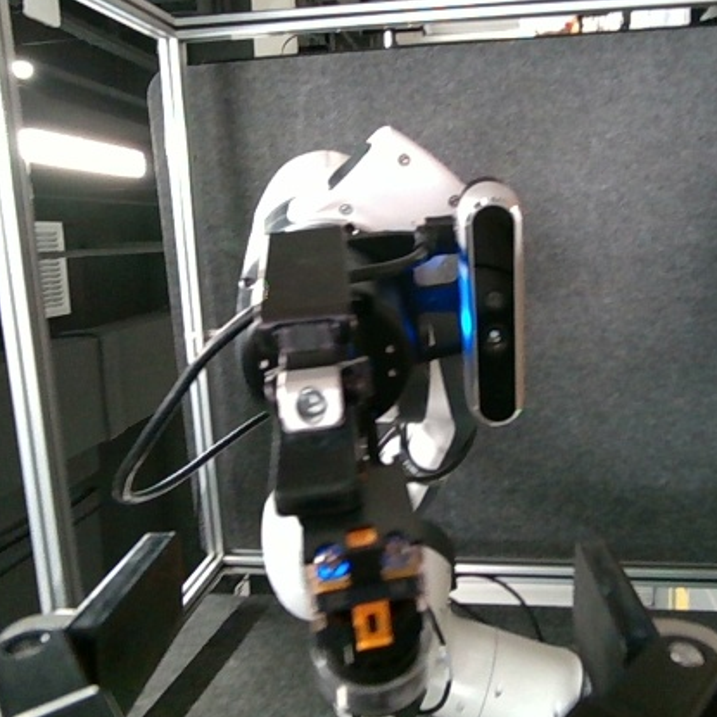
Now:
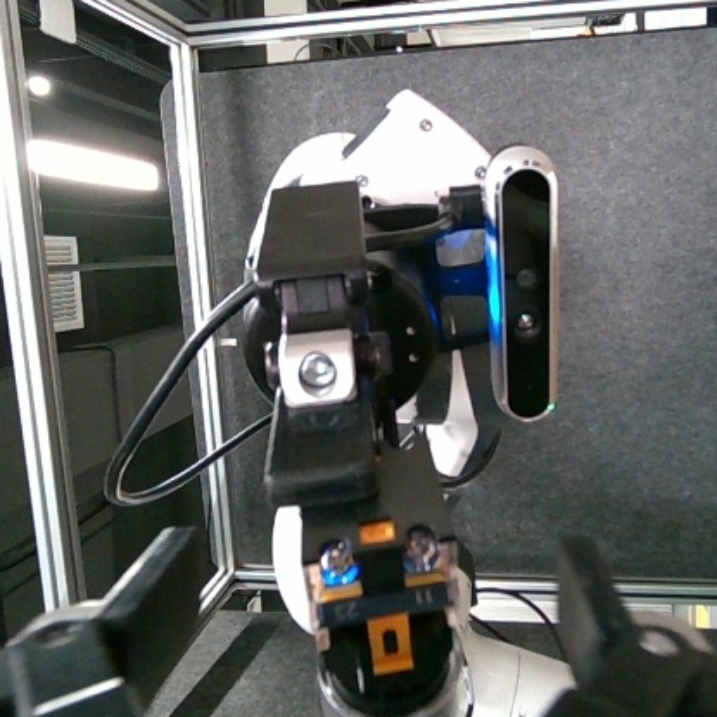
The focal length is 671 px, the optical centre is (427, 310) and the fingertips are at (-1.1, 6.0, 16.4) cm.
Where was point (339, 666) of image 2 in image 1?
[331, 643]
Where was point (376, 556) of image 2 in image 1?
[360, 556]
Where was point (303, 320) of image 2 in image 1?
[298, 358]
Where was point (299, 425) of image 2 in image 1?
[296, 448]
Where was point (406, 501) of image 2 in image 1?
[385, 511]
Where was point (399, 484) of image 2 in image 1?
[380, 497]
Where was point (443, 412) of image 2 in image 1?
[422, 412]
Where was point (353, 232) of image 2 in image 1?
[338, 279]
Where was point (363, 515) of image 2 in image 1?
[350, 523]
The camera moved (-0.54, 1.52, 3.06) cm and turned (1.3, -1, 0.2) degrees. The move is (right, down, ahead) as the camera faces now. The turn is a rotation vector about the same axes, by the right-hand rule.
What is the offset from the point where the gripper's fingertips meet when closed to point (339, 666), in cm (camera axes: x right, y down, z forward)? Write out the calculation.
Same point in image 1: (331, 643)
Lens distortion: small
Without the rotation = (331, 643) rotated by (-1.3, 1, -0.2) degrees = (343, 662)
Disparity in x = 343 - 339 = 4 px, too small to triangulate
Depth by eye: about 16.6 cm
Right of the camera = (x - centre x) * depth / focal length = (339 - 427) * 16.6 / 671 = -2.2 cm
Down from the camera = (y - centre y) * depth / focal length = (666 - 310) * 16.6 / 671 = 8.8 cm
From the fingertips = (right, down, depth) - fingertips = (-2.2, 8.8, 16.6) - (-1.1, 6.0, 16.4) = (-1.1, 2.8, 0.2) cm
Is that point where the fingertips would close? no
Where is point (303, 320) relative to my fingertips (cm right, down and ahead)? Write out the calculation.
Same point in image 1: (298, 358)
Lens distortion: small
Without the rotation = (298, 358) rotated by (-1.3, 1, -0.2) degrees = (310, 374)
Disparity in y = 374 - 320 = 54 px
Pixels from centre = 374 - 310 = 64 px
Depth = (focal length * move down - pixels from centre * move ahead) / disparity = (671 * 1.52 - 64 * 3.06) / 54 = (1019.92 - 195.84) / 54 = 824.08 / 54 = 15.3 cm
Right of the camera = (x - centre x) * depth / focal length = (303 - 427) * 15.3 / 671 = -2.8 cm
Down from the camera = (y - centre y) * depth / focal length = (320 - 310) * 15.3 / 671 = 0.2 cm
From the fingertips = (right, down, depth) - fingertips = (-2.8, 0.2, 15.3) - (-1.1, 6.0, 16.4) = (-1.7, -5.8, -1.1) cm
Is that point where the fingertips would close? no
